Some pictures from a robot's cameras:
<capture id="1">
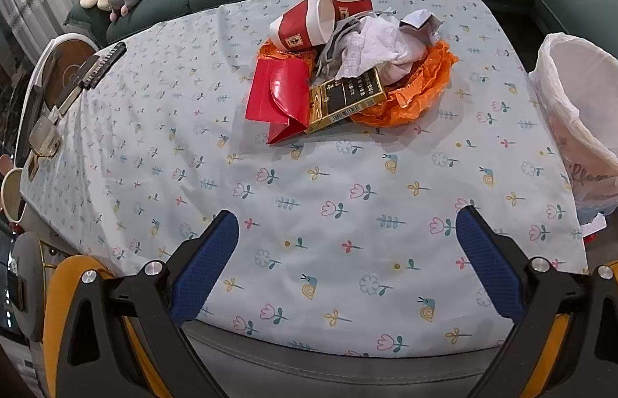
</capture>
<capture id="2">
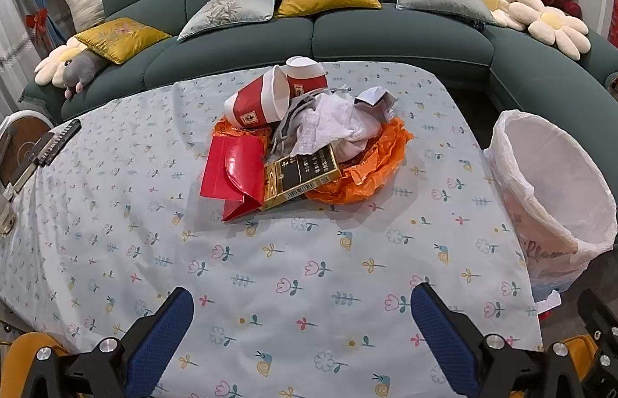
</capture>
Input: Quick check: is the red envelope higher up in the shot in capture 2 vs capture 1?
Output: No
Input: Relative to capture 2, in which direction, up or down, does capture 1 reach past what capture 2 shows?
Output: Down
